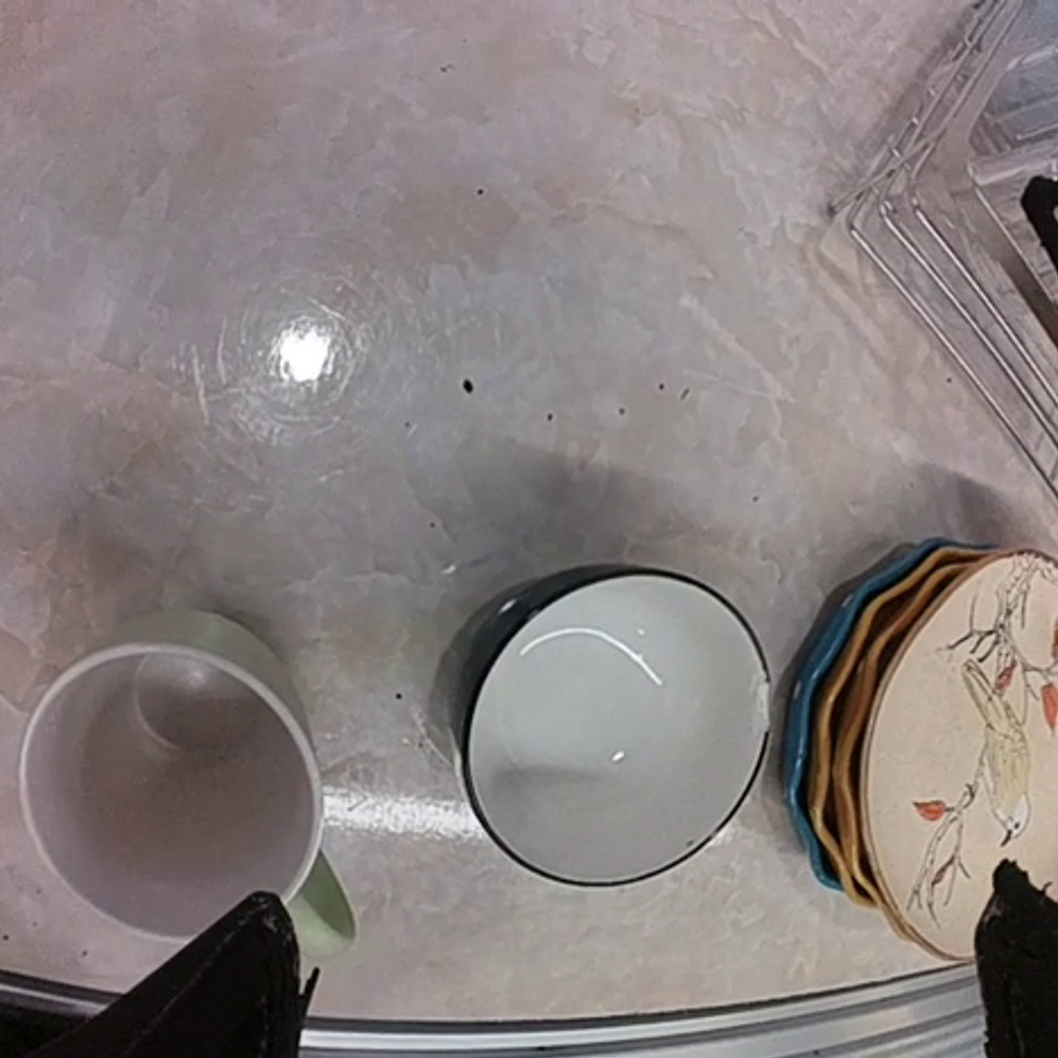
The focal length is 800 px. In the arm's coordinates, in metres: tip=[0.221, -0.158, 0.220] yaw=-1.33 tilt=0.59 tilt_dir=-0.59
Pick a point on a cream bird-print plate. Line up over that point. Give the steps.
Cream bird-print plate: at (993, 735)
Going straight down, the gripper lands at: (377, 650)
Gap right in the image ≈ 0.270 m
Gap up in the image ≈ -0.064 m
Image right, in the arm's axes = (cos(yaw), sin(yaw)) = (cos(-1.33), sin(-1.33)) = (0.238, -0.971)
Image up, in the arm's axes = (-sin(yaw), cos(yaw)) = (0.971, 0.238)
Move = gap right × image right + gap up × image up = 0.270 × (0.238, -0.971) + (-0.064) × (0.971, 0.238) = (0.002, -0.277) m
Goal = tip + move = (0.221, -0.158) + (0.002, -0.277) = (0.223, -0.435) m
Length of the move = √(0.002² + (-0.277)²) = 0.277 m
Already lined up (within 0.02 m)? 0.277 ≥ 0.02, so no
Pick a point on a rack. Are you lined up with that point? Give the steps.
Rack: at (948, 281)
Going straight down, the gripper lands at: (377, 650)
Gap right in the image ≈ 0.298 m
Gap up in the image ≈ 0.169 m
Image right, in the arm's axes = (cos(yaw), sin(yaw)) = (cos(-1.33), sin(-1.33)) = (0.238, -0.971)
Image up, in the arm's axes = (-sin(yaw), cos(yaw)) = (0.971, 0.238)
Move = gap right × image right + gap up × image up = 0.298 × (0.238, -0.971) + 0.169 × (0.971, 0.238) = (0.235, -0.249) m
Goal = tip + move = (0.221, -0.158) + (0.235, -0.249) = (0.456, -0.407) m
Length of the move = √(0.235² + (-0.249)²) = 0.342 m
Lined up (within 0.02 m)? 0.342 ≥ 0.02, so no
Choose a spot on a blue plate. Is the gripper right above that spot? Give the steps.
Blue plate: at (817, 656)
Going straight down, the gripper lands at: (377, 650)
Gap right in the image ≈ 0.190 m
Gap up in the image ≈ -0.020 m
Image right, in the arm's axes = (cos(yaw), sin(yaw)) = (cos(-1.33), sin(-1.33)) = (0.238, -0.971)
Image up, in the arm's axes = (-sin(yaw), cos(yaw)) = (0.971, 0.238)
Move = gap right × image right + gap up × image up = 0.190 × (0.238, -0.971) + (-0.020) × (0.971, 0.238) = (0.026, -0.189) m
Goal = tip + move = (0.221, -0.158) + (0.026, -0.189) = (0.247, -0.347) m
Length of the move = √(0.026² + (-0.189)²) = 0.191 m
Lined up (within 0.02 m)? 0.191 ≥ 0.02, so no
